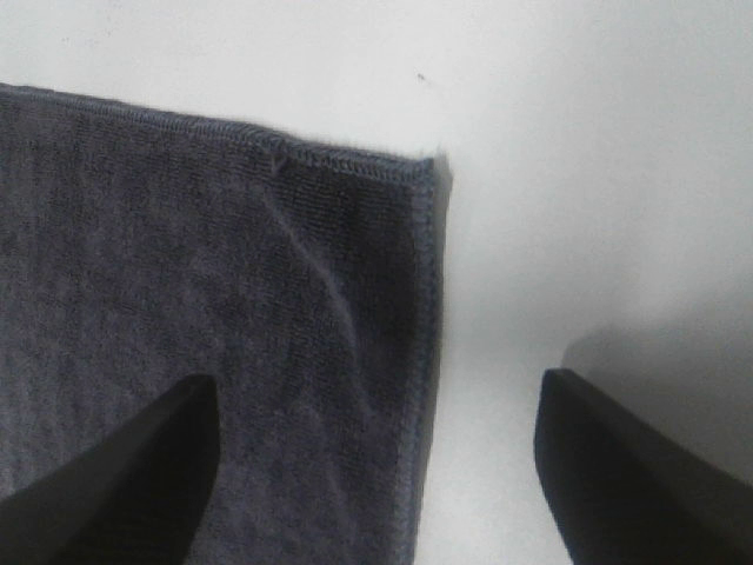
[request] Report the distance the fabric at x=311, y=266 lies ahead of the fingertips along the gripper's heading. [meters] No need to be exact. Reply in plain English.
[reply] Moving straight along its axis, the tool tip reaches the level of the fabric at x=311, y=266 after 0.05 m.
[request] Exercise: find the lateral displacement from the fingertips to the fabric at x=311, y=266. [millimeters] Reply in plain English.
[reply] The side-to-side move that centers the gripper on the fabric at x=311, y=266 is 17 mm to the left.
